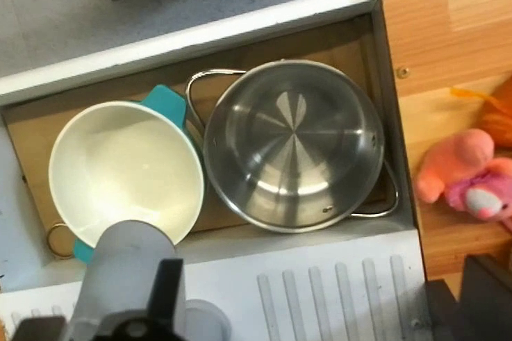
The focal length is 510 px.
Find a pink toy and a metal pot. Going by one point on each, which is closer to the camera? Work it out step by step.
Pink toy: pixel (493, 196), depth ~ 28.8 cm
Metal pot: pixel (292, 135), depth ~ 39.2 cm
Compare the depths: 28.8 < 39.2
Closer to the camera: pink toy
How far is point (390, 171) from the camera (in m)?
0.376
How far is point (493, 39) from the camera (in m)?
0.303
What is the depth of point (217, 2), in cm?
88.3
